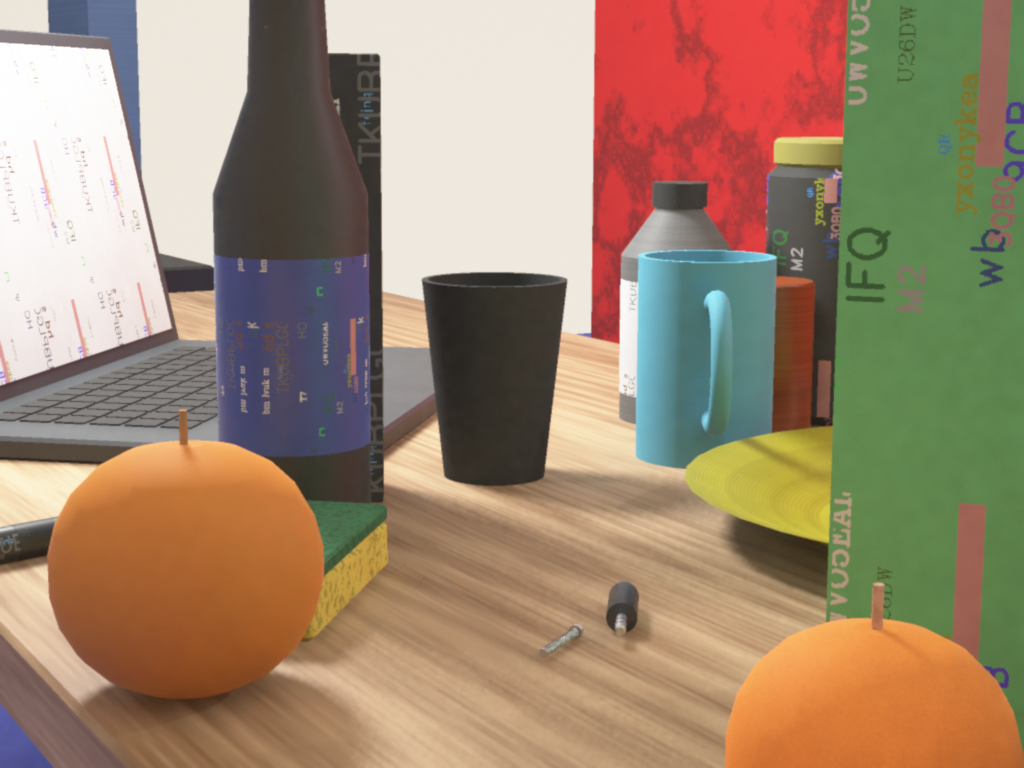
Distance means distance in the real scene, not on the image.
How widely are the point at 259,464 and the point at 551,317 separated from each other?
29.4 cm

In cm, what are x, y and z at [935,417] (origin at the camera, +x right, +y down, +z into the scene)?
(11.2, 0.9, 45.2)

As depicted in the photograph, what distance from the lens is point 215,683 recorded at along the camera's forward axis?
1.597 feet

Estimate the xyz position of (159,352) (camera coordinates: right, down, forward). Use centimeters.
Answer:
(-22.8, -2.0, 110.5)

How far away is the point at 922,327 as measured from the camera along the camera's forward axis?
450mm

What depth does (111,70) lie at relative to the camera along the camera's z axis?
3.718 feet

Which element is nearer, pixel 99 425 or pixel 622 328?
pixel 99 425

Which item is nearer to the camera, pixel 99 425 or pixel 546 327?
pixel 546 327

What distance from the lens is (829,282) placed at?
0.91 metres

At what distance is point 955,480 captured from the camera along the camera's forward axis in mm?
453

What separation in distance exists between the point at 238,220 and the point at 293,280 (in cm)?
3.1

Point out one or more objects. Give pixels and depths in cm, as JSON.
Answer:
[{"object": "cup", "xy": [494, 371], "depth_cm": 76.8}, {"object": "laptop", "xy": [102, 276], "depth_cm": 106.8}]

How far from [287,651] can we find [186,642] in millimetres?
36

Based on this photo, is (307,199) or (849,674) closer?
(849,674)

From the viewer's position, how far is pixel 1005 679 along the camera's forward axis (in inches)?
17.94

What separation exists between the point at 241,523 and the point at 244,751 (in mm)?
62

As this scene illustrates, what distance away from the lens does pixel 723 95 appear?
5.150 ft

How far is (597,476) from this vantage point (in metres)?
0.80
